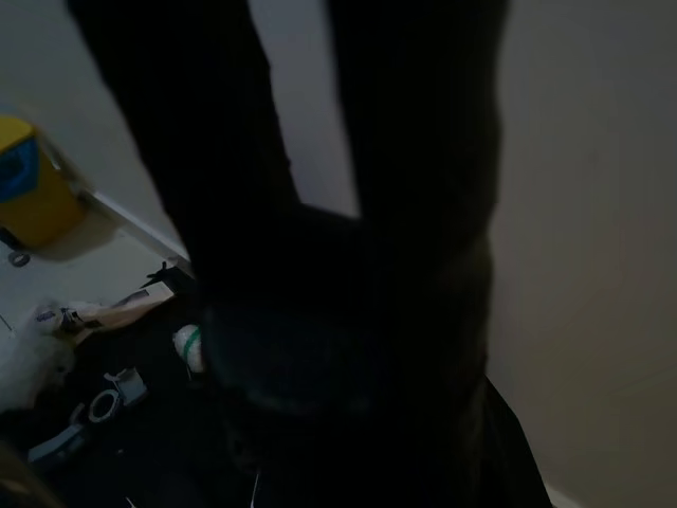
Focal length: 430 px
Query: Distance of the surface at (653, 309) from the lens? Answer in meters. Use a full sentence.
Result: The distance from the camera to the surface at (653, 309) is 0.276 meters.
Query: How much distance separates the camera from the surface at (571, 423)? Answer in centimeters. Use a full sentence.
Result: From where the picture was taken, the surface at (571, 423) is about 41.1 centimeters away.
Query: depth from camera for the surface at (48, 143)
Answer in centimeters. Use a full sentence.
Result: Looking through the camera, the surface at (48, 143) is about 103.5 centimeters away.
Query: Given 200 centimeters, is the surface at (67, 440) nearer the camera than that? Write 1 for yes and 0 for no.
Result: 1
